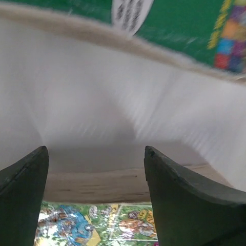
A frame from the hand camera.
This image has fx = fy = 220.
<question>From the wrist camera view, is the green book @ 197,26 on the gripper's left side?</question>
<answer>No.</answer>
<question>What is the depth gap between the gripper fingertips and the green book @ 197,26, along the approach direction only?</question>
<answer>The forward distance from the fingertips along the approach axis to the green book @ 197,26 is 1.8 centimeters.</answer>
